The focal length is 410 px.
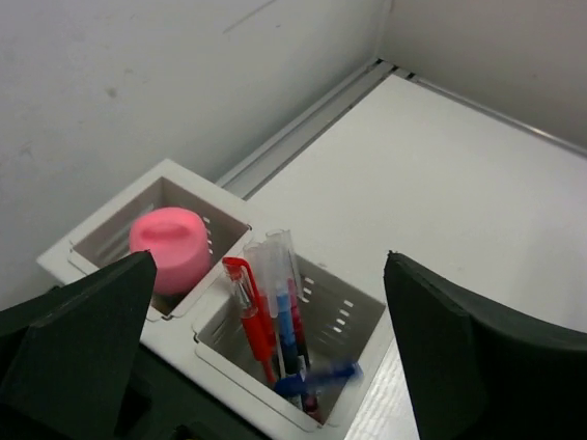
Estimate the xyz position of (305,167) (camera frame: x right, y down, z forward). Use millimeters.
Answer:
(14, -61, 476)

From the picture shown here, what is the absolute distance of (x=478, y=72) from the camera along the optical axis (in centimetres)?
63.9

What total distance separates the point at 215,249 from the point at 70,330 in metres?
0.190

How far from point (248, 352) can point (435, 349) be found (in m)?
0.164

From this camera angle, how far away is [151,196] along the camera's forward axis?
270 mm

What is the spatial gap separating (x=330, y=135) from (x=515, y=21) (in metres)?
0.319

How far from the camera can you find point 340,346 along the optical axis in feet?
0.917

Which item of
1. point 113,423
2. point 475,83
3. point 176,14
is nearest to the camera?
point 113,423

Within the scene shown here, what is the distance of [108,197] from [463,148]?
425mm

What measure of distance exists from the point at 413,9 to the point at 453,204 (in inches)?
14.24

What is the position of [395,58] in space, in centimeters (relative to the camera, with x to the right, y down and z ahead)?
(17.8, -28.1, 70.4)

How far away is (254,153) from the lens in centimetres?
51.1

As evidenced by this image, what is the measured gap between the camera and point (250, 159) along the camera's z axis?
503 mm

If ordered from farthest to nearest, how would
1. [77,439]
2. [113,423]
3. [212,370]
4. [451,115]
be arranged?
1. [451,115]
2. [212,370]
3. [113,423]
4. [77,439]

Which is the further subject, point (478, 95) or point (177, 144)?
point (478, 95)

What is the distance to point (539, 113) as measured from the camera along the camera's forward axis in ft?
2.049

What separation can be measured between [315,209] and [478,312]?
1.149 ft

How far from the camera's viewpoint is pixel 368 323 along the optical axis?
245mm

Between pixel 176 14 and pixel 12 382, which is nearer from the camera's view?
pixel 12 382

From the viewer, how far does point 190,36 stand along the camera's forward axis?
35.3 cm

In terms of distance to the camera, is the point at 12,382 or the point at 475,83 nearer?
the point at 12,382

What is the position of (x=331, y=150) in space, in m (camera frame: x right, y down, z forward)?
(0.046, -0.085, 0.499)

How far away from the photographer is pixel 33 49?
25.3cm
